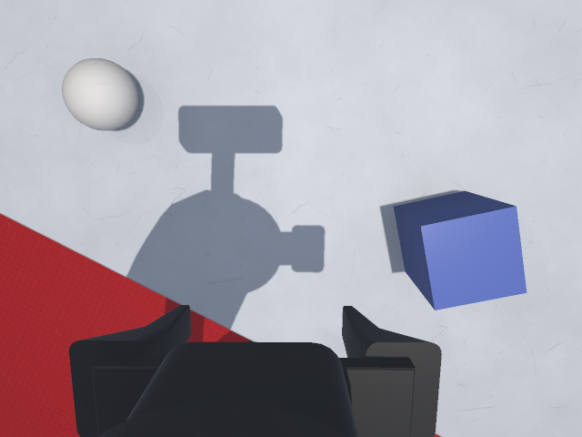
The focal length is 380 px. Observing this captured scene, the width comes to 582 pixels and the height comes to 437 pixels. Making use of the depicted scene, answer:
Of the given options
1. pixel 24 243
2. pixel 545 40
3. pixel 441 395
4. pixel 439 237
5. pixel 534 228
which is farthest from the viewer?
pixel 24 243

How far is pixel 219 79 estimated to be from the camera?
250mm

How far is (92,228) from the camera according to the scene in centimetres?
27.3

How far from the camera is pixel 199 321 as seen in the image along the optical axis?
113.8 centimetres

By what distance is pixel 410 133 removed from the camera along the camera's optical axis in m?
0.251

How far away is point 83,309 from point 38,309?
140mm

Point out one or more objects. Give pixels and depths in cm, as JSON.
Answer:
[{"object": "ball", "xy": [100, 94], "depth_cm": 21.5}, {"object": "block", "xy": [461, 248], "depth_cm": 20.0}]

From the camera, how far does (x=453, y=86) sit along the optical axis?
0.802 ft

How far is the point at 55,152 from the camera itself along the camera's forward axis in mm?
264

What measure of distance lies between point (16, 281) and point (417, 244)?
4.271ft

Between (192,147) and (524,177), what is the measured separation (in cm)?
22.7

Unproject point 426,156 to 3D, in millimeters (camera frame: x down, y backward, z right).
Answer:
(-42, -254, 92)

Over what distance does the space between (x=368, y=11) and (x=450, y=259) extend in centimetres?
16.1

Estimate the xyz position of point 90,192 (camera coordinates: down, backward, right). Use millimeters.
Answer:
(-18, -268, -143)

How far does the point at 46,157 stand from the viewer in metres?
0.265

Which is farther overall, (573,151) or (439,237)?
(573,151)

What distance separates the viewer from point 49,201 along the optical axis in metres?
0.271

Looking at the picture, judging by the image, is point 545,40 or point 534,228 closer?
point 545,40
